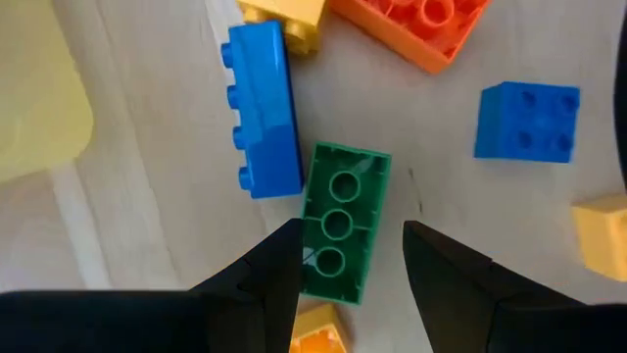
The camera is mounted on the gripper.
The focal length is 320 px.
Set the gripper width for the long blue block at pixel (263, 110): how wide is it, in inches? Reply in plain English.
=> Measured across, the long blue block at pixel (263, 110) comes to 0.8 in.
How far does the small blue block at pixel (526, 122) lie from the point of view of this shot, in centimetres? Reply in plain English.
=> The small blue block at pixel (526, 122) has a depth from the camera of 13.0 cm.
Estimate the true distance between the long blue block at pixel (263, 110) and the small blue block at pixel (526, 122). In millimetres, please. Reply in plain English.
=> The estimated distance from the small blue block at pixel (526, 122) to the long blue block at pixel (263, 110) is 108 mm.
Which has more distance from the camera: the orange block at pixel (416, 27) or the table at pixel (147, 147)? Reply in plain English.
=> When the table at pixel (147, 147) and the orange block at pixel (416, 27) are compared by camera distance, the farther is the table.
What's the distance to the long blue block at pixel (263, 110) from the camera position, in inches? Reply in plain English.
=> The camera sees the long blue block at pixel (263, 110) at a depth of 4.6 in.
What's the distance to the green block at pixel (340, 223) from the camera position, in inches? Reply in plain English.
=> From the lens, the green block at pixel (340, 223) is about 5.2 in away.
